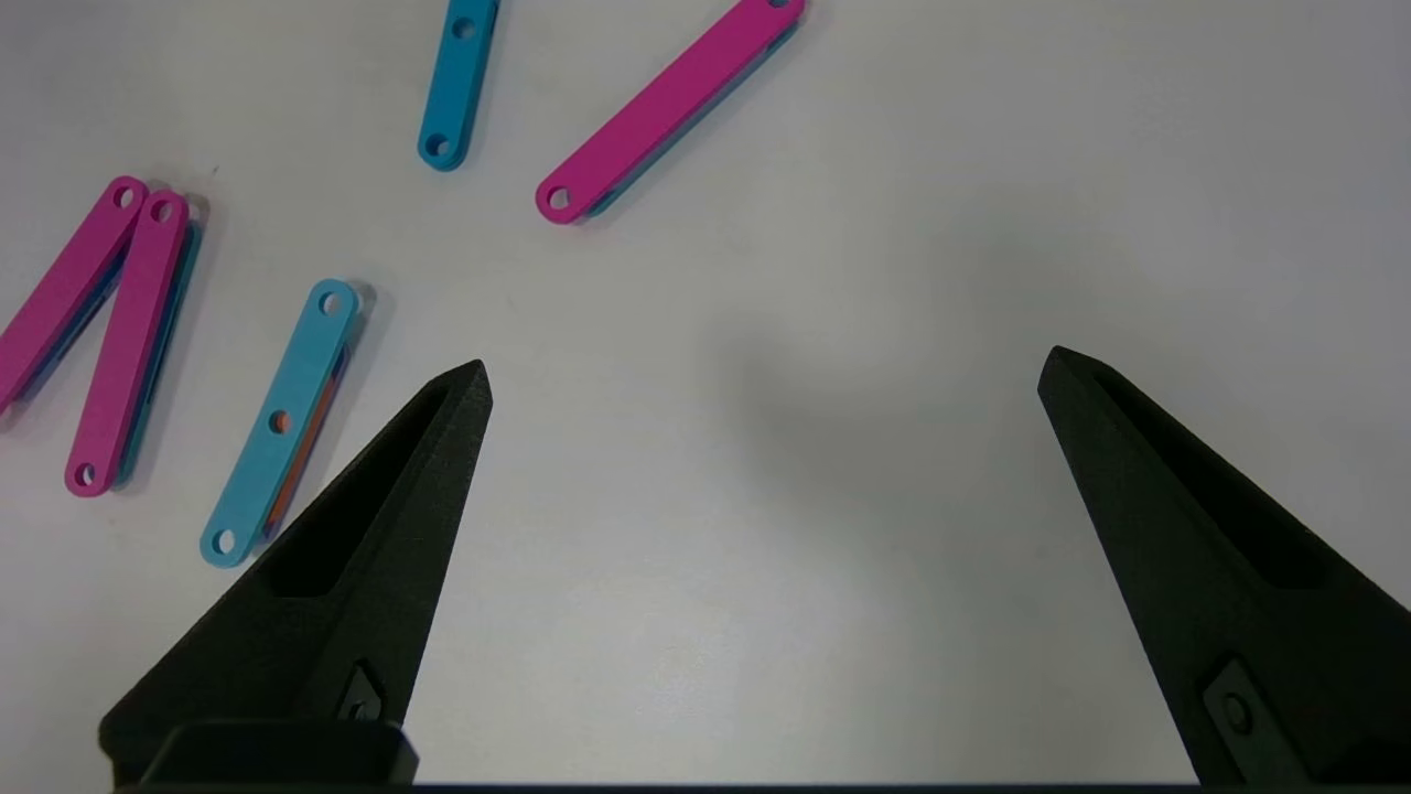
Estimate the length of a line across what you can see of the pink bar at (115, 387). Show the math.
Physical size ≈ 12.8 cm
Endpoints: (85, 496), (171, 192)
Size in pixels = √((171 - 85)² + (496 - 192)²) = 316 px
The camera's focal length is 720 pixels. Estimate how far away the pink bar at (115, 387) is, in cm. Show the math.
Depth = focal length · physical size / size in pixels = 720 · 12.8 / 316 = 29.2 cm
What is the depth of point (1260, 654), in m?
0.073
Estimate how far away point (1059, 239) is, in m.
0.256
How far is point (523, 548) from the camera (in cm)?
26.8
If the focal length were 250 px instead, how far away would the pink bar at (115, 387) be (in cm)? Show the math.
Depth = focal length · physical size / size in pixels = 250 · 12.8 / 316 = 10.1 cm
